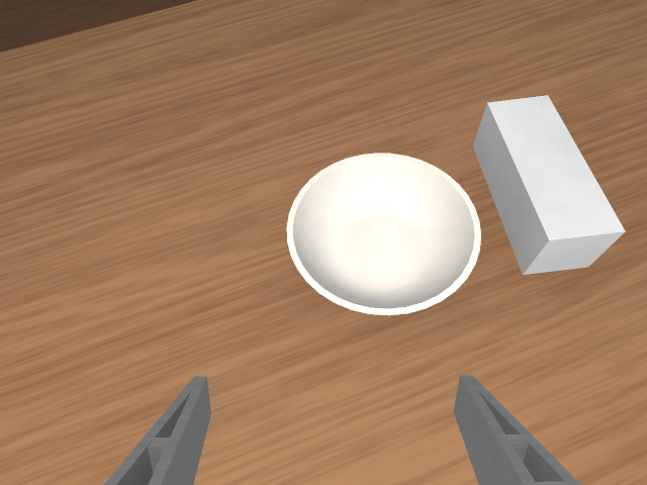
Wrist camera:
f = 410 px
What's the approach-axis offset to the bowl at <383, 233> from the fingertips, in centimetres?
Estimated 11.7 cm.
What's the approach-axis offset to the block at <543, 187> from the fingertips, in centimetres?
Estimated 9.8 cm.
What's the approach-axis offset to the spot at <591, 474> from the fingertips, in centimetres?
Estimated 2.6 cm.
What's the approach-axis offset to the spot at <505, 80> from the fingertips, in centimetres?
Estimated 21.0 cm.
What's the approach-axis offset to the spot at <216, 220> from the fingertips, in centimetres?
Estimated 13.7 cm.
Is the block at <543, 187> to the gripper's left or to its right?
For the block at <543, 187>, it's right.
